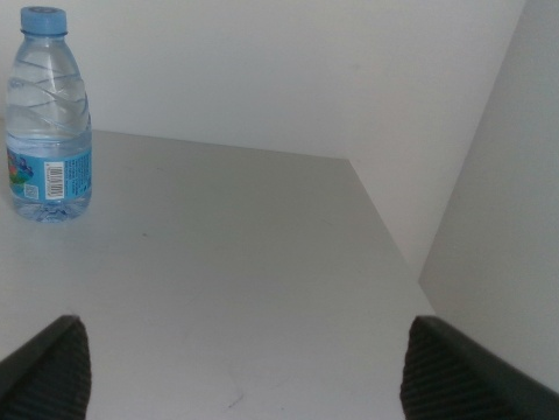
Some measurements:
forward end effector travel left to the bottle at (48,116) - 30.3 cm
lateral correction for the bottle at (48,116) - Left
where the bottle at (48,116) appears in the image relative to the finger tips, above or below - Above
